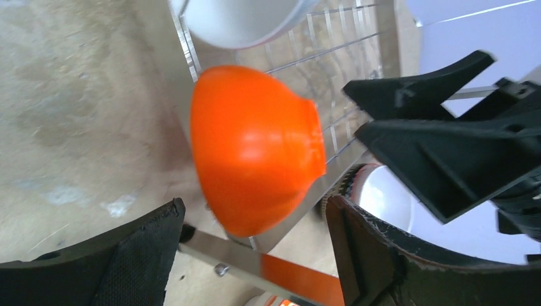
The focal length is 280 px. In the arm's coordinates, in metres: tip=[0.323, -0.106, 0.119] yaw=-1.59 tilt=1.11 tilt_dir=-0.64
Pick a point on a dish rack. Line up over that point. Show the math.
Dish rack: at (325, 54)
Going straight down, the gripper lands at: (260, 201)
Offset right in the image ≈ 0.244 m
Offset up in the image ≈ 0.169 m
Image right, in the arm's axes = (cos(yaw), sin(yaw)) = (cos(-1.59), sin(-1.59)) = (-0.019, -1.000)
Image up, in the arm's axes = (-sin(yaw), cos(yaw)) = (1.000, -0.019)
Move = offset right × image right + offset up × image up = 0.244 × (-0.019, -1.000) + 0.169 × (1.000, -0.019) = (0.164, -0.247) m
New position = tip + move = (0.323, -0.106) + (0.164, -0.247) = (0.487, -0.353) m
Distance to move = √(0.164² + (-0.247)²) = 0.296 m
Lined up before moving (within 0.02 m)? 0.296 ≥ 0.02, so no
